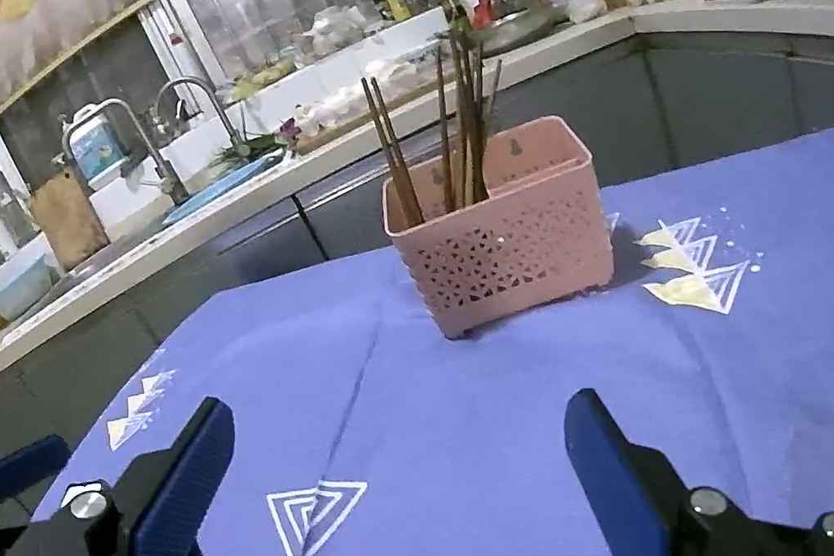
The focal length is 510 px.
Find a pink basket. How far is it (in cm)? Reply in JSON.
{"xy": [509, 253], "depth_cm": 37.5}
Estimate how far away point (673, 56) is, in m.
0.795
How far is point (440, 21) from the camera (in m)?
1.284
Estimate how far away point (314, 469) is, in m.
0.350
